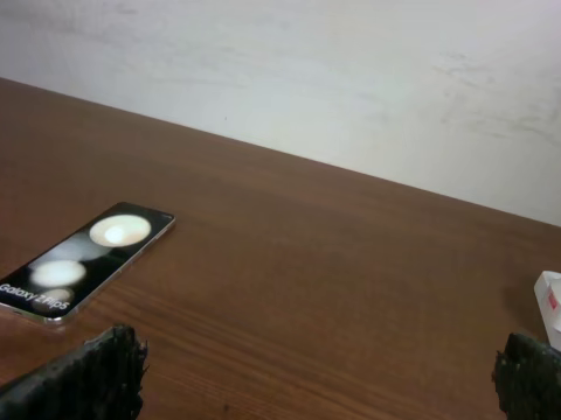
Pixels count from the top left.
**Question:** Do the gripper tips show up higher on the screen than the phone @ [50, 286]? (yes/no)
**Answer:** No

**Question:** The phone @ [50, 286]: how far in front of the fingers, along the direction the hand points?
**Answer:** 17.8 cm

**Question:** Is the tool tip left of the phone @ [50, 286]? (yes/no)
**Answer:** No

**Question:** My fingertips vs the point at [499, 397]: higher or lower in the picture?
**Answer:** Higher

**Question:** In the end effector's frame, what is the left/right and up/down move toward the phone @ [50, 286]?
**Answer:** 22.3 cm left / 11.3 cm down

